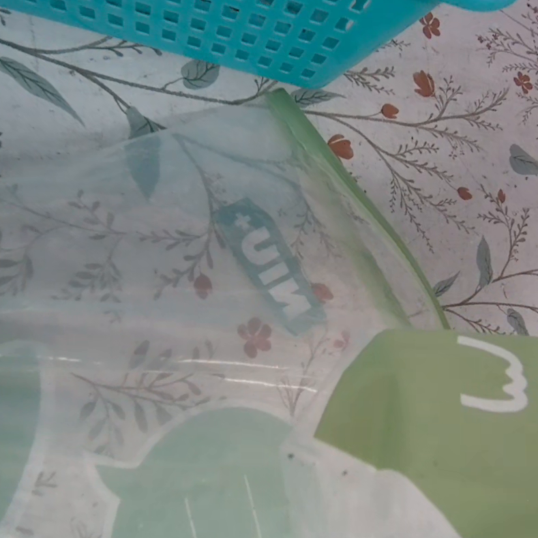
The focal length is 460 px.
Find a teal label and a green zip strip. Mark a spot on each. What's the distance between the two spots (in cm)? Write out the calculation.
Teal label: at (262, 251), depth ≈ 21.1 cm
Green zip strip: at (284, 106), depth ≈ 22.6 cm
Offset in the image plane ≈ 7.0 cm
Depth offset = 22.6 - 21.1 = 1.5 cm
Total distance = √(offset in the image plane² + depth offset²) = √(7.0² + 1.5²) = 7.2 cm
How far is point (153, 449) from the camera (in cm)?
18.3
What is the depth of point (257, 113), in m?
0.220
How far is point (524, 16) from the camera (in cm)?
29.5
